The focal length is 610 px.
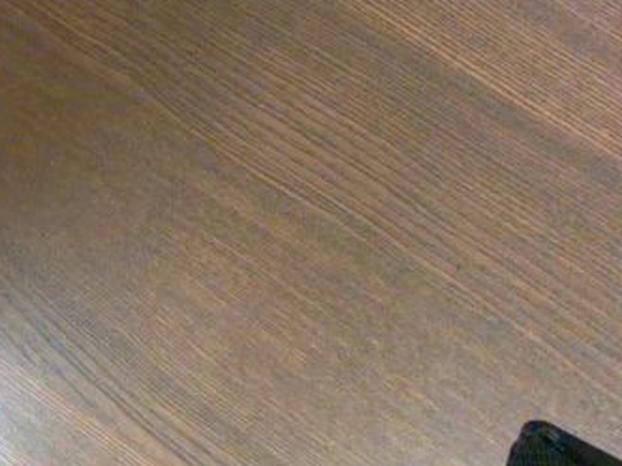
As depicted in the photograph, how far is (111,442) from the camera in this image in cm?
35.0

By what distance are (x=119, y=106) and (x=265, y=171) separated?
3.85 inches

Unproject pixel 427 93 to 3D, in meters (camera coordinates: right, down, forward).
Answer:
(0.062, -0.077, 0.349)

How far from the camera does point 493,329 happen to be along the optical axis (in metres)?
0.344

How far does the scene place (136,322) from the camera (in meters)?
0.351

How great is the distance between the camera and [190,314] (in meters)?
0.350

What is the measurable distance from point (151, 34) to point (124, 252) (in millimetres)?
131

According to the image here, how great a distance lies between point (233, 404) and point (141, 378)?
57 millimetres

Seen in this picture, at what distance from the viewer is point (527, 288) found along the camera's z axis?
34.4cm

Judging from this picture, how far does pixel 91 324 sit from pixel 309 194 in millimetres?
151

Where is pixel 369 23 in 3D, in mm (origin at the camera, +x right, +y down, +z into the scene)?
(31, -117, 351)

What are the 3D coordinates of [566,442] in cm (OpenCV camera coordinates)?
(3.5, 2.9, 9.0)

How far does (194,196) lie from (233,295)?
0.204 feet

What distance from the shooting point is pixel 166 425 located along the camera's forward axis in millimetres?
349

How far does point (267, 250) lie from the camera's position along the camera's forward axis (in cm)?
35.0

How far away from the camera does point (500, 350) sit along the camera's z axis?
0.344m

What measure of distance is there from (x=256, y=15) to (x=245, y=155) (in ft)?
0.266

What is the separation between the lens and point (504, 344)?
34.4 cm
